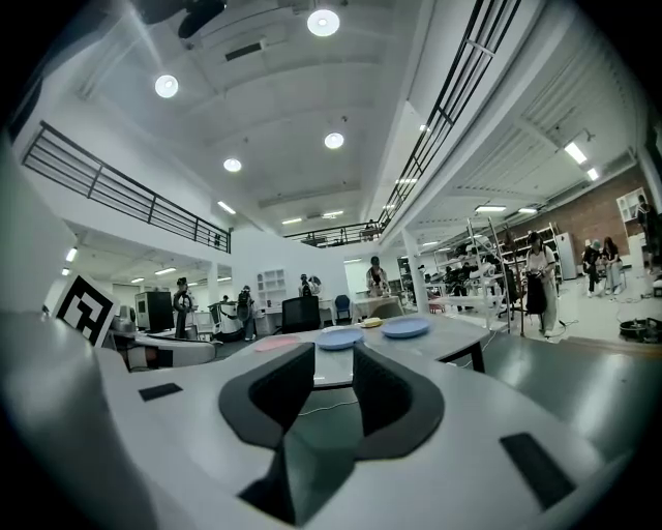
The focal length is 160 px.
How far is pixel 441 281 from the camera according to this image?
2991 millimetres

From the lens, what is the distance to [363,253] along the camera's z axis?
6.320 metres

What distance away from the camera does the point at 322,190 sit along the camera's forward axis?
700.4 centimetres

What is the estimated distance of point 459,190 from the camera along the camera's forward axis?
2482 millimetres

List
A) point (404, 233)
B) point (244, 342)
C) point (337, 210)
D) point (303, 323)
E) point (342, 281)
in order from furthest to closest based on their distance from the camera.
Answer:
point (337, 210)
point (342, 281)
point (404, 233)
point (244, 342)
point (303, 323)

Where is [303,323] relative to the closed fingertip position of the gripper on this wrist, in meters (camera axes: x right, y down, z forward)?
(-0.335, 0.613, 1.652)

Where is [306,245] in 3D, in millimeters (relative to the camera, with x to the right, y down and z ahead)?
(-832, -667, 4927)

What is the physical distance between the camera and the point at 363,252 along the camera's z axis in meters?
6.326

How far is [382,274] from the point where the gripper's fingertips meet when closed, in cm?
296.7

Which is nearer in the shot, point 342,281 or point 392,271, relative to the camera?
point 342,281

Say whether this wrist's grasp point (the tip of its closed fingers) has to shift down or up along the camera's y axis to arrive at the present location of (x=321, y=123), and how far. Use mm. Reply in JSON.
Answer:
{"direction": "up", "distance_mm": 4226}

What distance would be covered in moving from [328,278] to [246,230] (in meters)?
3.311

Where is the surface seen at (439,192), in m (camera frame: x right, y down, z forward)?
(1.838, -1.293, 2.253)

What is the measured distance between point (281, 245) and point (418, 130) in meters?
5.623

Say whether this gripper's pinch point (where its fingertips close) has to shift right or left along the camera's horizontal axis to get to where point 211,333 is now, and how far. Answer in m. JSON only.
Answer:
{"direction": "left", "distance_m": 2.709}

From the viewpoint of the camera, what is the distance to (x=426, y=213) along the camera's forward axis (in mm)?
3229

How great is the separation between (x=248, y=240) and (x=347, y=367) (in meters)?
5.444

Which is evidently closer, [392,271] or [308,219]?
[392,271]

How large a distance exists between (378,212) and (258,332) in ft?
26.426

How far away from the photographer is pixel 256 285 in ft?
15.046

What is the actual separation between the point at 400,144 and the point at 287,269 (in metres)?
5.440

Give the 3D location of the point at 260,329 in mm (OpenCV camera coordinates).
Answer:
(-2039, 1770, 3998)

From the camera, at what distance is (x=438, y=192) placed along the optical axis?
2254 mm

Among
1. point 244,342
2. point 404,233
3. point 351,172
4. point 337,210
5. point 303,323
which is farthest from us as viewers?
point 337,210

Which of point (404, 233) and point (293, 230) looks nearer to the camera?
point (404, 233)

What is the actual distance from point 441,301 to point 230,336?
5.153 metres

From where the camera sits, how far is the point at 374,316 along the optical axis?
144.7cm
